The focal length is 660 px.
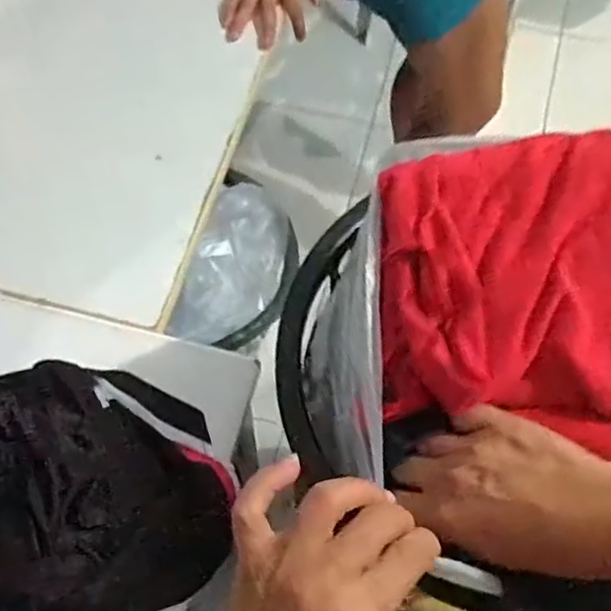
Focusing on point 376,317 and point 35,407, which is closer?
point 376,317

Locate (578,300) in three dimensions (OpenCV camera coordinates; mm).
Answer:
(139, 0, 358)

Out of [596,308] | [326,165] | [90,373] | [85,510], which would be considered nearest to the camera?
[596,308]

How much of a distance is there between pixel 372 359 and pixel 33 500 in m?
0.32

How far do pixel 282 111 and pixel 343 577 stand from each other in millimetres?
1567

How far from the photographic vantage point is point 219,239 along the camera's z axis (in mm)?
1213

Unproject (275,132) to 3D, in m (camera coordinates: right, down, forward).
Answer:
(-0.080, -0.416, 1.726)

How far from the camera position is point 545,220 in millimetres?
361

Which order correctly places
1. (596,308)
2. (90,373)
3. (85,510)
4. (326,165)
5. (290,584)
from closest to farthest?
(290,584), (596,308), (85,510), (90,373), (326,165)

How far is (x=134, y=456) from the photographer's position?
21.29 inches

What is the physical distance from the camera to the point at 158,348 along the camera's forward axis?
658mm

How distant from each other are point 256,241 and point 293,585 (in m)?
0.97

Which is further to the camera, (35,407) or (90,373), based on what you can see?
(90,373)

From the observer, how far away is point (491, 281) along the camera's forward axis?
0.36 metres

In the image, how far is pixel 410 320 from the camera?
36.2cm

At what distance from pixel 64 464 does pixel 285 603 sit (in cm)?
29.9

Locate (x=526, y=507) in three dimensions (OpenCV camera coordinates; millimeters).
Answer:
(105, 98, 314)

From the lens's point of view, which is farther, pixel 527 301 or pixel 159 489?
pixel 159 489

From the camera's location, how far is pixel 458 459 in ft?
1.15

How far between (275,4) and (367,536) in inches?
29.75

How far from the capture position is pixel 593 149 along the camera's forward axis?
36.3 cm

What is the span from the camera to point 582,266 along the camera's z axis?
0.36 m

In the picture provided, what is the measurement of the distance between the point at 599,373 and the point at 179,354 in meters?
0.41
